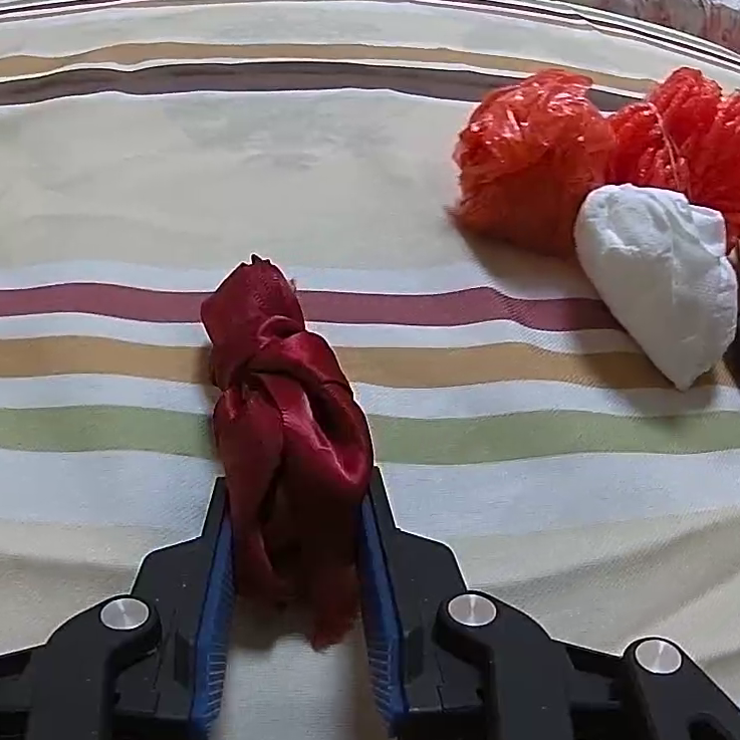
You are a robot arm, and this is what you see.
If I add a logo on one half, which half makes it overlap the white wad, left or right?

right

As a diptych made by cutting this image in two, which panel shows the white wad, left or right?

right

